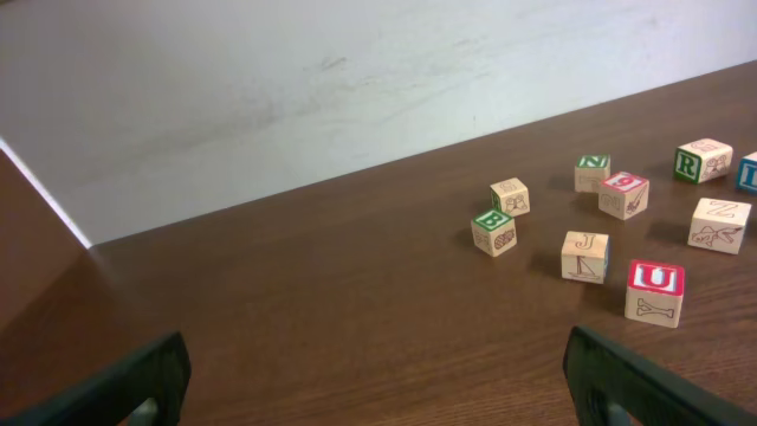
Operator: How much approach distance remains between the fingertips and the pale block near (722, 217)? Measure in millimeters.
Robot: The forward offset of the pale block near (722, 217) from the gripper's fingertips along the gripper's pointing direction is 188 mm.
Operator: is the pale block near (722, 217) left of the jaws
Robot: No.
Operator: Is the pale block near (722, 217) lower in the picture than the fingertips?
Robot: No.
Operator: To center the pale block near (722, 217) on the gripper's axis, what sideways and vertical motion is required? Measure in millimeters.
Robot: The sideways and vertical offset from the gripper's axis to the pale block near (722, 217) is 261 mm to the right and 57 mm down.
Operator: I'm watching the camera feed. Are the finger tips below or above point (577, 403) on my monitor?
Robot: In the shot, the finger tips are above point (577, 403).
